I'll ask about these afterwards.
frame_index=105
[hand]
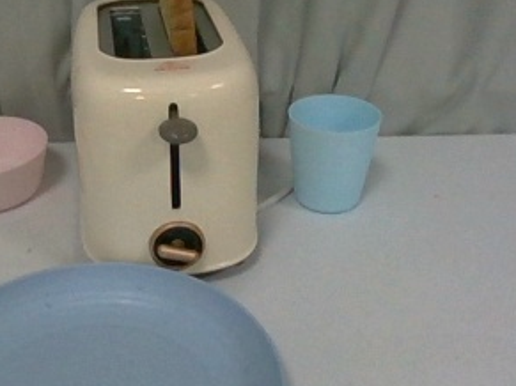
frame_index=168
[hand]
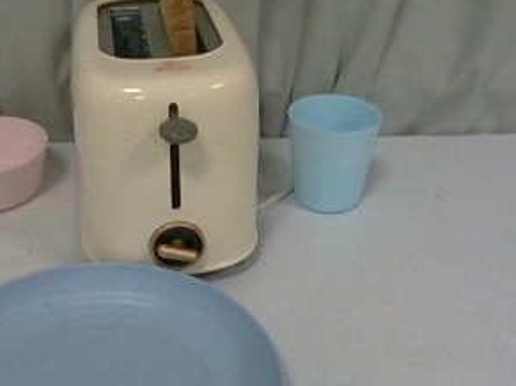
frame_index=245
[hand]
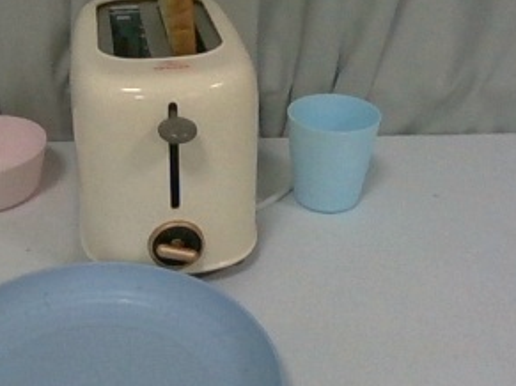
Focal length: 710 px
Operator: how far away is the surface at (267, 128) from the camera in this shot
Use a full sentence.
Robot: The depth of the surface at (267, 128) is 28.6 inches.
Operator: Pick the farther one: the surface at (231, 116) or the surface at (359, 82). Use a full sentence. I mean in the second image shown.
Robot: Comparing how far the surface at (231, 116) and the surface at (359, 82) are from the camera, the farther is the surface at (359, 82).
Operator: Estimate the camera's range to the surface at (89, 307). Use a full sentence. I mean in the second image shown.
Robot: The distance between the lens and the surface at (89, 307) is 19.0 inches.
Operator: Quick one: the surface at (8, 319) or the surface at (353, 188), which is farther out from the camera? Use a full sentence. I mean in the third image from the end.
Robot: Of the surface at (353, 188) and the surface at (8, 319), the one farther from the camera is the surface at (353, 188).
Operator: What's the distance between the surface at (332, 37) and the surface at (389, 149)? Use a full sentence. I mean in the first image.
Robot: In the real scene, the surface at (332, 37) and the surface at (389, 149) are separated by 5.3 inches, point to point.
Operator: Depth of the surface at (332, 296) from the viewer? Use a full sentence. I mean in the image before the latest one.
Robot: From where the picture was taken, the surface at (332, 296) is about 20.9 inches away.
